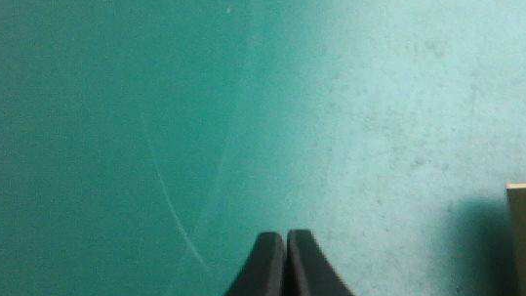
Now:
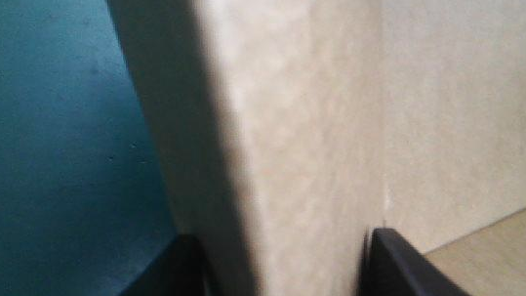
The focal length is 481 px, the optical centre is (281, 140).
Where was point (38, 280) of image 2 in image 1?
out of view
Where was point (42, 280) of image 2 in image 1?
out of view
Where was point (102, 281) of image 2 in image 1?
out of view
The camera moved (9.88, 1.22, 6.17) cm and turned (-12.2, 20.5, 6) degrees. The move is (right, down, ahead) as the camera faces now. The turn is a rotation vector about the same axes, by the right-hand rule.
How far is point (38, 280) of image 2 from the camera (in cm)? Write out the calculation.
Same point in image 1: out of view, so can't triangulate
Depth ≈ 25.1 cm
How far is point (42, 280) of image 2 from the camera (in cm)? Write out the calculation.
Same point in image 1: out of view, so can't triangulate
Depth ≈ 25.1 cm
